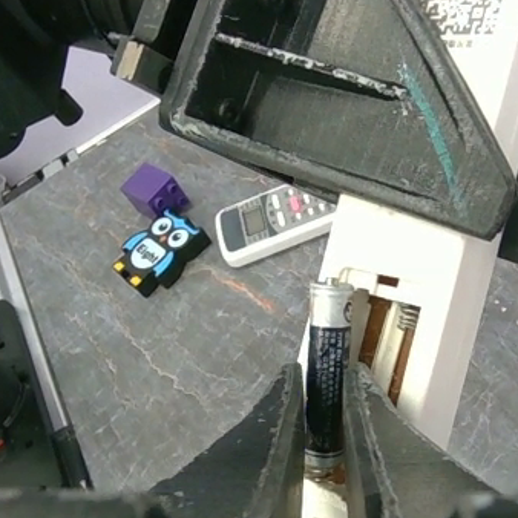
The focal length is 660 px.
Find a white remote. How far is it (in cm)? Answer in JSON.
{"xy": [282, 218], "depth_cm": 50.2}
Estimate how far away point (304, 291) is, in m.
0.48
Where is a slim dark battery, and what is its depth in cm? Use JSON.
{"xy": [331, 295], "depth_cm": 13.8}
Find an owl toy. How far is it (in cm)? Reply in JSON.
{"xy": [164, 245], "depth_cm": 52.0}
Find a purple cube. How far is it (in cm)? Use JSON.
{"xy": [150, 187], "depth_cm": 54.2}
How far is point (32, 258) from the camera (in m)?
0.58
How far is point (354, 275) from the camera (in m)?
0.15
